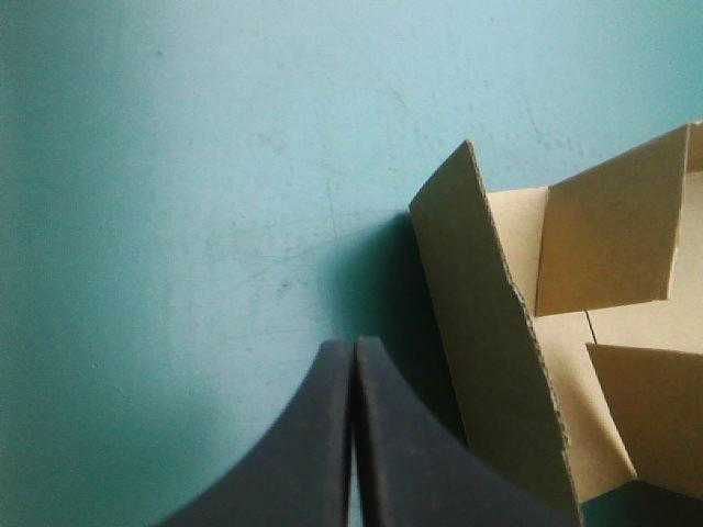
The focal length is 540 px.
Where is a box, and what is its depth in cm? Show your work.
Location: (567, 282)
Edges: (557, 183), (585, 502)
Apparent span = sqrt((585 - 557)^2 + (502 - 183)^2) = 320 px
True span ≈ 18.1 cm
Depth = focal length * true span / apparent span = 540 * 18.1 / 320 = 30.5 cm
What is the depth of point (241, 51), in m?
0.315
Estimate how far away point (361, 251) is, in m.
0.302
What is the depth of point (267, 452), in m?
0.075
